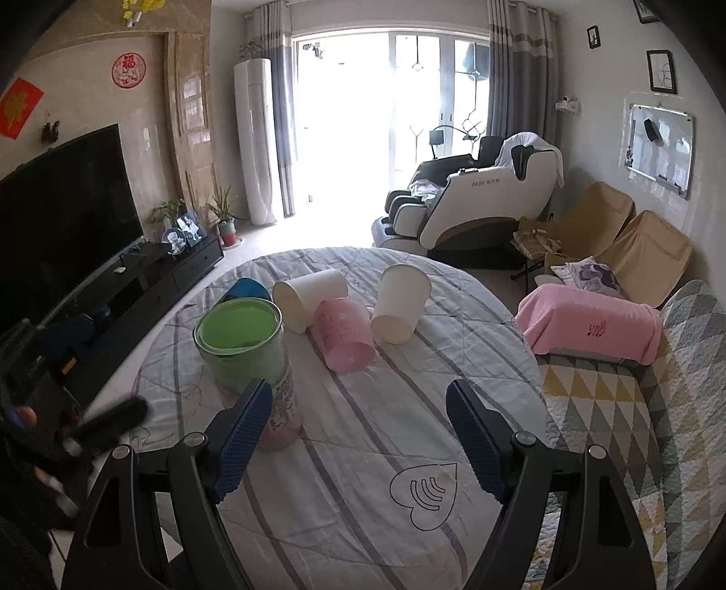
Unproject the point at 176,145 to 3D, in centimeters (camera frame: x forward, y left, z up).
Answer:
(148.3, 134.7, 122.9)

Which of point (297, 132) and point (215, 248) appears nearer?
point (215, 248)

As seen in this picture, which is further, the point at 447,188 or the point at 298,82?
the point at 298,82

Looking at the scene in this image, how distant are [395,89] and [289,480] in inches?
116.84

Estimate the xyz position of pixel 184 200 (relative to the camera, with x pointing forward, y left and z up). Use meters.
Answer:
(1.755, 1.349, 0.861)

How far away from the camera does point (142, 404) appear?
0.10m

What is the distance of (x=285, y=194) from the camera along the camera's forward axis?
8.637 ft

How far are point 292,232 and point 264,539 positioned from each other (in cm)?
246.0

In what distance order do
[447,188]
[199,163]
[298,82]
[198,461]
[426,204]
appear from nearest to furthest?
[198,461] < [447,188] < [426,204] < [199,163] < [298,82]

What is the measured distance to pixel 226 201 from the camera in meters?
2.08

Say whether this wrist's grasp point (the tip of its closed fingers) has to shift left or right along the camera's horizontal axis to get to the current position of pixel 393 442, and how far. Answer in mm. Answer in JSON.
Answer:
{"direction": "right", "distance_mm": 33}

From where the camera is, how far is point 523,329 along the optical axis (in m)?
0.80

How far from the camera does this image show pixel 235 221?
2.60 meters

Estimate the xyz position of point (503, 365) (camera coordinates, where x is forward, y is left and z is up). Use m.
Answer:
(0.309, -0.180, -0.067)

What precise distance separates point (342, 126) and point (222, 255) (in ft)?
6.25

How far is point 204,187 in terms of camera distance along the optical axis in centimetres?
194.1

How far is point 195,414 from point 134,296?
4.997ft

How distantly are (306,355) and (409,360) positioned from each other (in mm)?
124

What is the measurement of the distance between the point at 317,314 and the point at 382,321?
76mm

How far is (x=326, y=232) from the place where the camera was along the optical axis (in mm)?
2376

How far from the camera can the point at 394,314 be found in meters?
0.32

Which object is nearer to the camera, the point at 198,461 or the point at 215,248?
the point at 198,461

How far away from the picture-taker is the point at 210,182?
1981mm

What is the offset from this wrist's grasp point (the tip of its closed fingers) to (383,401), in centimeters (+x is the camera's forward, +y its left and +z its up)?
(15.0, -2.6, -5.7)

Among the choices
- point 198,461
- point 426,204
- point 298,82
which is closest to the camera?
point 198,461

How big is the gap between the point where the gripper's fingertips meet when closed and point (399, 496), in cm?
14.3

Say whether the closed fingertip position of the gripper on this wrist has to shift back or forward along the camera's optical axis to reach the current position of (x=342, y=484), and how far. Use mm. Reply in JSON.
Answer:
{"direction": "forward", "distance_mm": 80}
